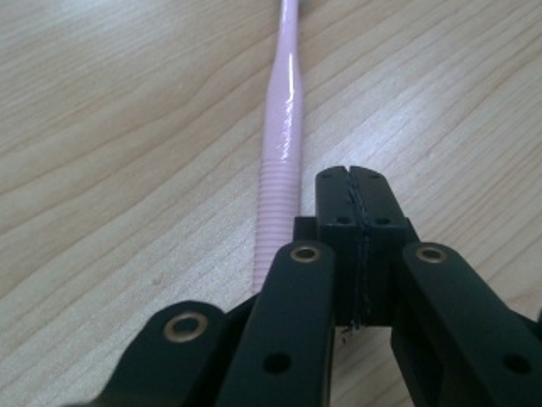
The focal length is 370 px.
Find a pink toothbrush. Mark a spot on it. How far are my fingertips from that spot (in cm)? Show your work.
Where the fingertips would meet: at (339, 187), depth ≈ 10.8 cm
Pink toothbrush: at (280, 182), depth ≈ 12.0 cm
Ahead = object depth - fingertip depth = 12.0 - 10.8 = 1.2 cm
Right of the fingertips ≈ -1.9 cm
Down from the fingertips ≈ -0.2 cm
Total distance = sqrt(ahead^2 + right^2 + down^2) = sqrt(1.2^2 + (-1.9)^2 + (-0.2)^2) = 2.3 cm
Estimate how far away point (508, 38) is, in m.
0.154
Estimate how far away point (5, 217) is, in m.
0.114
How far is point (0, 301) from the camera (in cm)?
10.5
